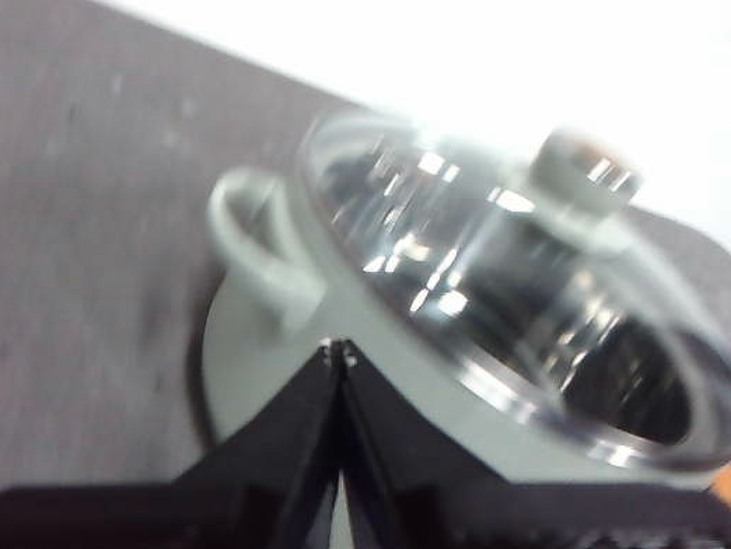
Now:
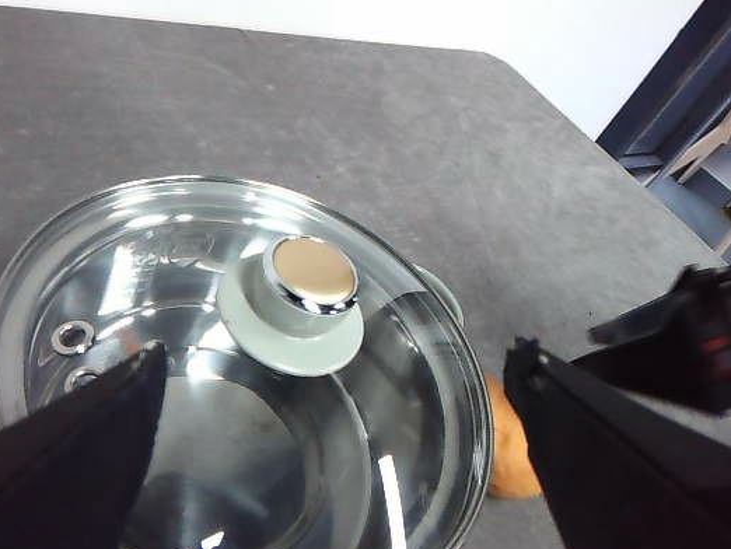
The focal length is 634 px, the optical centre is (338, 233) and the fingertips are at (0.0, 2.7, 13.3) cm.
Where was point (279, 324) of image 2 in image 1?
[562, 192]
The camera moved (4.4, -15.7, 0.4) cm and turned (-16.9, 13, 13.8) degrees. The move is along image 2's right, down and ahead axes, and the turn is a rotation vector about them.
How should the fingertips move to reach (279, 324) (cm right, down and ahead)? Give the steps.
In image 1: (562, 192)
Lens distortion: small
Without the rotation = (562, 192) rotated by (16.9, -13, -13.8) degrees = (381, -35)
Shift in y = -35 - 324 = -359 px
Pixels from centre = -35 - 233 = -268 px
Depth = (focal length * move down - pixels from centre * move ahead) / shift = (634 * (-15.7) - (-268) * 0.4) / (-359) = (-9953.8 - (-107.2)) / (-359) = -9846.6 / (-359) = 27.4 cm
Right of the camera = (x - centre x) * depth / focal length = (279 - 338) * 27.4 / 634 = -2.5 cm
Down from the camera = (y - centre y) * depth / focal length = (324 - 233) * 27.4 / 634 = 3.9 cm
From the fingertips = (right, down, depth) - fingertips = (-2.5, 3.9, 27.4) - (0.0, 2.7, 13.3) = (-2.5, 1.2, 14.1) cm
Would the fingertips close on that exact spot? no
